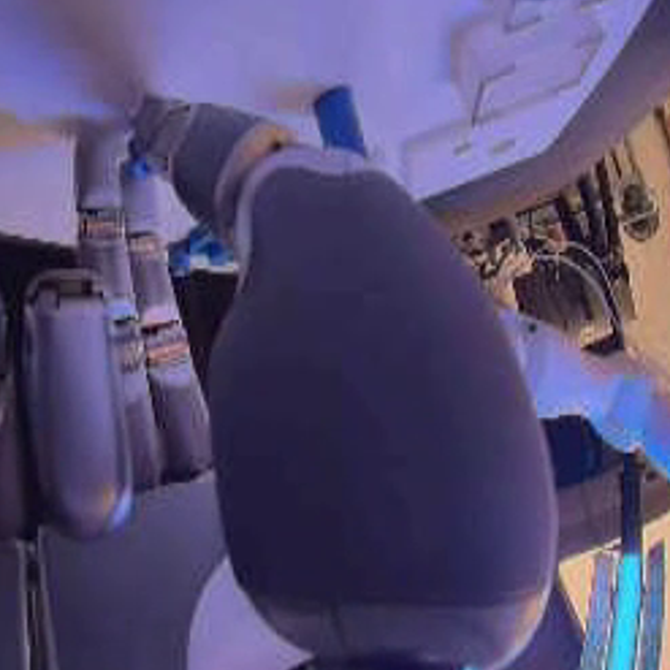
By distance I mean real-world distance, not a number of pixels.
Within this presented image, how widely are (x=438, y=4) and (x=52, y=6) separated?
0.421 ft

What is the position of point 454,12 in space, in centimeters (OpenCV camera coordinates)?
(5.4, -9.6, 12.0)

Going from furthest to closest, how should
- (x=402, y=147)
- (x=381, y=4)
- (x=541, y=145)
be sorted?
(x=541, y=145) > (x=402, y=147) > (x=381, y=4)

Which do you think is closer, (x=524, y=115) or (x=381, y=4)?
(x=381, y=4)

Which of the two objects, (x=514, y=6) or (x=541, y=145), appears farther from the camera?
(x=541, y=145)

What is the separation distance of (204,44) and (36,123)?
0.07 meters

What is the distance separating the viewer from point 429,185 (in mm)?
326

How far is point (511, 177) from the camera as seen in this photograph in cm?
42.7

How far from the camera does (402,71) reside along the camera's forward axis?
149mm

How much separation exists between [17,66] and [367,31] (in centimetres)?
11.9

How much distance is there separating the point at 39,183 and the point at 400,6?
166mm

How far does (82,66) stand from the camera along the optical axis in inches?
3.02

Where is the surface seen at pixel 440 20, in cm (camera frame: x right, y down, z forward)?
(4.8, -9.5, 12.3)

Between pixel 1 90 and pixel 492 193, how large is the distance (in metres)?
0.53

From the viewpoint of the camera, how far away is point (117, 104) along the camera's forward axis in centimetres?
9.9

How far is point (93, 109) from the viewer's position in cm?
9.5

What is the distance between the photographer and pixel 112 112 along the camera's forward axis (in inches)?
3.97

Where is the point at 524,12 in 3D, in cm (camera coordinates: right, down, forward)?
(8.2, -9.4, 11.5)

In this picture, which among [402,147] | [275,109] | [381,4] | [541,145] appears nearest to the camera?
[381,4]

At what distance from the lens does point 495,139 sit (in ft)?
0.83

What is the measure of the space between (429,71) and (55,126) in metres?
0.16

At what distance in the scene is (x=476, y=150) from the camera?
26.3 centimetres

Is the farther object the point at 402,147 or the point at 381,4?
the point at 402,147
